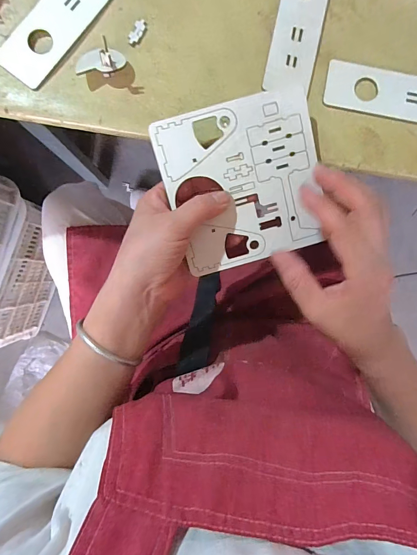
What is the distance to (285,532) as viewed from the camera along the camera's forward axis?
0.620 feet

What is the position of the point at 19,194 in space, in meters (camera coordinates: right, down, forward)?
(-0.420, -0.184, 0.722)

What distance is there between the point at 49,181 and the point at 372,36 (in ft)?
2.900

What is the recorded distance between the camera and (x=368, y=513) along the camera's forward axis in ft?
0.624

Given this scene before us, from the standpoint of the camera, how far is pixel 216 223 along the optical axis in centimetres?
30.9

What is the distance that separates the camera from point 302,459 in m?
0.223

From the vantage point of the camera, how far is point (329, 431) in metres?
0.236

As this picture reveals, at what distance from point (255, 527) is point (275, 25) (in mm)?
410

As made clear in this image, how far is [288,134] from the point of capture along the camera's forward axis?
0.966 ft

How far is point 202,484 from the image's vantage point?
203mm

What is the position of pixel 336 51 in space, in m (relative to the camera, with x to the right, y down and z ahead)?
(0.127, -0.223, 0.321)

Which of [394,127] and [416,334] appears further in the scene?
[416,334]

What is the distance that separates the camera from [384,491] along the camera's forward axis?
19.6 centimetres

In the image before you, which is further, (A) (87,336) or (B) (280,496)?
(A) (87,336)

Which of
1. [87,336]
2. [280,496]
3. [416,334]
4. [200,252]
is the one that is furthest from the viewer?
[416,334]

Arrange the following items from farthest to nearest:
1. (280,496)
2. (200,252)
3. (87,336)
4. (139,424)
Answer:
1. (200,252)
2. (87,336)
3. (139,424)
4. (280,496)

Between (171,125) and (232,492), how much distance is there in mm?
284

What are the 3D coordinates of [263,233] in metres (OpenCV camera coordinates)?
(0.053, -0.043, 0.314)

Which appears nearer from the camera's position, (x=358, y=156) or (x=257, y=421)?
(x=257, y=421)

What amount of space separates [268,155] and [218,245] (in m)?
0.094

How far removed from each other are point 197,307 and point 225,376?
15.9cm

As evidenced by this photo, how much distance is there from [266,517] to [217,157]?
274mm

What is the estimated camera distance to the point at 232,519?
0.626 ft
